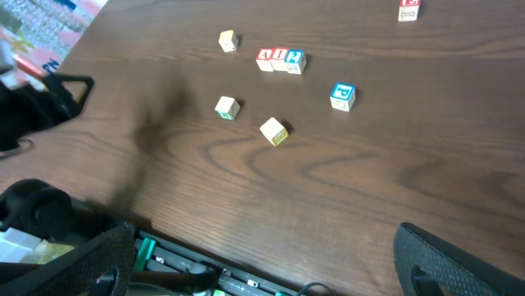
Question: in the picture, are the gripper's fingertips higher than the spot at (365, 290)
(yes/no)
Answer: Yes

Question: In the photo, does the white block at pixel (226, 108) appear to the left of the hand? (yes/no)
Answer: Yes

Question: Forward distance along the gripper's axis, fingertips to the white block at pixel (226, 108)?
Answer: ~40.1 centimetres

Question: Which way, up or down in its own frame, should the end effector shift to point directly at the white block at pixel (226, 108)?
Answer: Down

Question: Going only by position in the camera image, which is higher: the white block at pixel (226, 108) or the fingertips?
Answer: The white block at pixel (226, 108)

